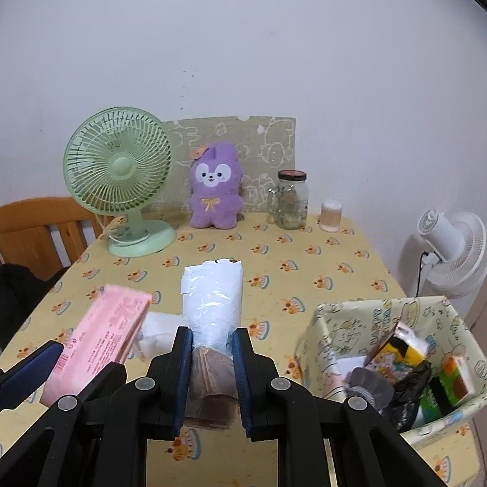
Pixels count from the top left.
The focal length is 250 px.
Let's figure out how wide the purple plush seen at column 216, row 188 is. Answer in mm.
122 mm

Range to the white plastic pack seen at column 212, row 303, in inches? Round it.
5 in

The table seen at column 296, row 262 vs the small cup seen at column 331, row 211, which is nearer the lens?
the table

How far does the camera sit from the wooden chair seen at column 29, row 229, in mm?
791 mm

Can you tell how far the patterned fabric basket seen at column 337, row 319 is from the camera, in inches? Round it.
9 in

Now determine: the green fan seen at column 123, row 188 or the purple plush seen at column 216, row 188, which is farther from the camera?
the purple plush

